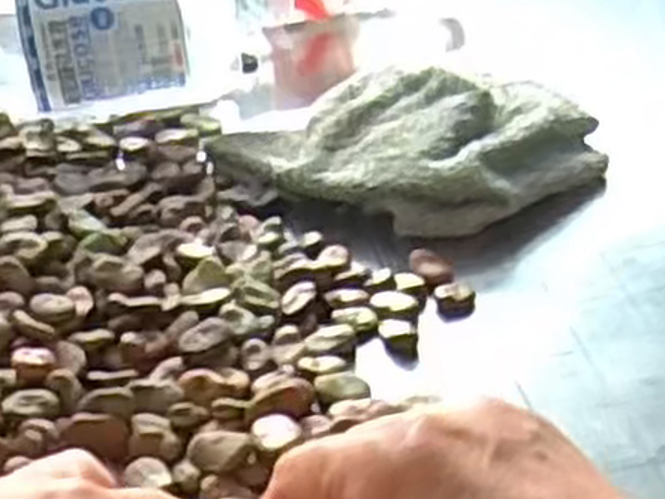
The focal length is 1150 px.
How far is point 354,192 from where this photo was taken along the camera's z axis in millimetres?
492

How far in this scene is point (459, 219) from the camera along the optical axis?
485mm

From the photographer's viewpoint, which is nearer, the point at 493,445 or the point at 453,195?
the point at 493,445

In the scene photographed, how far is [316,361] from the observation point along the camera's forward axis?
0.411 metres

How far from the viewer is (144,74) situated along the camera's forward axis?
0.554 meters

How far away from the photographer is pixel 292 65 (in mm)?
672

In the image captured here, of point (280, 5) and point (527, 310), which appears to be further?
point (280, 5)

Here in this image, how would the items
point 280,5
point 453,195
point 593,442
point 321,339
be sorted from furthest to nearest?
1. point 280,5
2. point 453,195
3. point 321,339
4. point 593,442

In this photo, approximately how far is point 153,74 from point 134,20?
0.026 meters

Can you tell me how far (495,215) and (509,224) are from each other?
1.8cm

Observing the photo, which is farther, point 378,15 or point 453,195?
point 378,15

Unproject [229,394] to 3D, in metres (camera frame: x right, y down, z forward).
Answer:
(-0.035, 0.050, 0.394)

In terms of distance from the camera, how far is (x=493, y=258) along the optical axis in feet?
1.622

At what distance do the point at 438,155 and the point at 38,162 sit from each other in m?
0.186

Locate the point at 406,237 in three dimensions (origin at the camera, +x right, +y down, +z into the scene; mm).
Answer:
(32, -5, 489)

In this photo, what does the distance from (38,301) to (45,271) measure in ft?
0.054

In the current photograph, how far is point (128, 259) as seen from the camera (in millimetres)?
440

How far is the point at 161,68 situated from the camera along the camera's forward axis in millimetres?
554

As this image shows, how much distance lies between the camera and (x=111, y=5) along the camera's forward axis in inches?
21.49

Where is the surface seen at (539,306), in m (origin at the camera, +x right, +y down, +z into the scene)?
(0.083, 0.023, 0.456)

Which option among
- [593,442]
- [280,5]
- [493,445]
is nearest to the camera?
[493,445]

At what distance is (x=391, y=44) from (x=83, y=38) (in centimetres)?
21.7

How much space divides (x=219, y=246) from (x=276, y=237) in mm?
25
